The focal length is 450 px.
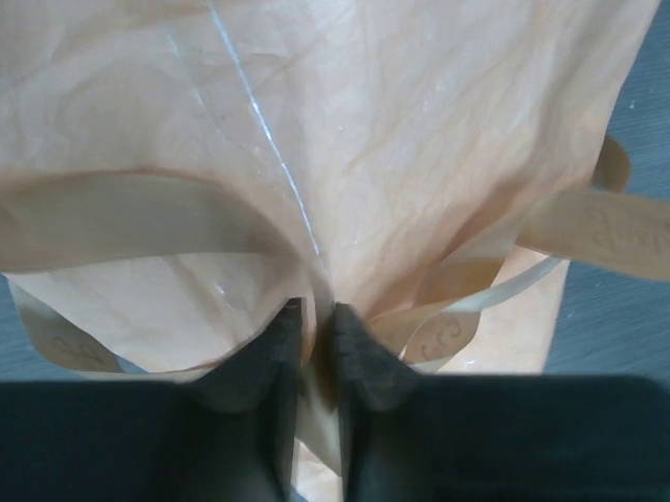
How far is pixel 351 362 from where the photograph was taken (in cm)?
9.1

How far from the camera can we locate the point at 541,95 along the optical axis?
0.155 metres

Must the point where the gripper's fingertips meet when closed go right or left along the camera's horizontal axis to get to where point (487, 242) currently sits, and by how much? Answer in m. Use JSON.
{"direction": "right", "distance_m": 0.064}

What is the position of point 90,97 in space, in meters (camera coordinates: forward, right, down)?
(0.101, -0.056, -0.035)

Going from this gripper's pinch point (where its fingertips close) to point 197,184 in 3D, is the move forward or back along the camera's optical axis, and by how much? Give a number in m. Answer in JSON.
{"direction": "back", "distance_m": 0.025}

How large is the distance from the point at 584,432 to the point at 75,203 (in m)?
0.121

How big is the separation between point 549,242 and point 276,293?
0.095 metres

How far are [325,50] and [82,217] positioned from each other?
7.7 centimetres

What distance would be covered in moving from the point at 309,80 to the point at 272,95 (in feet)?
0.035

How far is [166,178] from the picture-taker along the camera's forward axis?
11.9 centimetres

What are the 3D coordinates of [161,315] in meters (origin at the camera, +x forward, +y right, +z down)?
(0.141, -0.055, 0.020)

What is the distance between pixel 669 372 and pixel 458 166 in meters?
0.295

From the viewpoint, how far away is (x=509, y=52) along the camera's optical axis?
14.0 centimetres

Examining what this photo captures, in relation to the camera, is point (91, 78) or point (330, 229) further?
point (330, 229)

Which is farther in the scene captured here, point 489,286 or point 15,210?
point 489,286

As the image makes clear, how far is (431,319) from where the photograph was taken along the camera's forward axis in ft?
0.563

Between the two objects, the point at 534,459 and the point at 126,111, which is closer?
the point at 534,459

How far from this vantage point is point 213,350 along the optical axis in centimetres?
15.6

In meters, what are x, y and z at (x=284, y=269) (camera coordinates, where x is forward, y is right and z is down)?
(0.151, -0.017, 0.006)

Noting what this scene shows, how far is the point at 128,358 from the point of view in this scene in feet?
0.475

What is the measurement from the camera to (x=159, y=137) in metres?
0.113

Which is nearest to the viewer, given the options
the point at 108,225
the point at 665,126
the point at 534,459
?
the point at 534,459

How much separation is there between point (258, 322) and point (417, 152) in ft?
0.259

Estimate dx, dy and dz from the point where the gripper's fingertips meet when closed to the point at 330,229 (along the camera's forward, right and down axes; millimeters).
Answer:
(0, 5, -26)

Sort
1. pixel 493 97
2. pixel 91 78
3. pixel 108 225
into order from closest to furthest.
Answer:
pixel 91 78 < pixel 108 225 < pixel 493 97

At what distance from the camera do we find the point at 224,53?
106 mm

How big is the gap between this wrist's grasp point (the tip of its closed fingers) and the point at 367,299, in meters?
0.030
